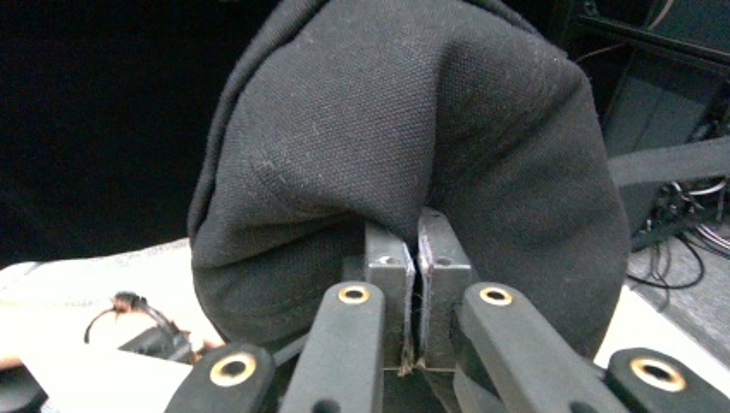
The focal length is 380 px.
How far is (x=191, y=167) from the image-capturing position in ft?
3.538

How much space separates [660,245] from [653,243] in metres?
0.052

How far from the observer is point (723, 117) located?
3.135 feet

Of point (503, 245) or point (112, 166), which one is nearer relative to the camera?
point (503, 245)

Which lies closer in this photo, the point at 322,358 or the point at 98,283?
the point at 322,358

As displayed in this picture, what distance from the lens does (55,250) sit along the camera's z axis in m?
1.147

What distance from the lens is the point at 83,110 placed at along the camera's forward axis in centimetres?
91.0

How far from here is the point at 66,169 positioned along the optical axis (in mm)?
988

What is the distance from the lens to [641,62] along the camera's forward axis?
1006mm

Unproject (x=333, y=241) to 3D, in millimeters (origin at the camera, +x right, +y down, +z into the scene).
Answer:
(-10, 12, 121)

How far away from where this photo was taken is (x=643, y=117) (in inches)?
41.57

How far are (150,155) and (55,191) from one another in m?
0.280

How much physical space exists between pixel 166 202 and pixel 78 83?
1.258ft

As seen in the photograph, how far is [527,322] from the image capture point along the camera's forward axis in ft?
0.207

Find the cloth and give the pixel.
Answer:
(414, 121)

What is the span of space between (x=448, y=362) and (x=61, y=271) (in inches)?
57.03

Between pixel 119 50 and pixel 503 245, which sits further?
pixel 119 50

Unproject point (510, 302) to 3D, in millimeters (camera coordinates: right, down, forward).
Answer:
(27, 18, 69)
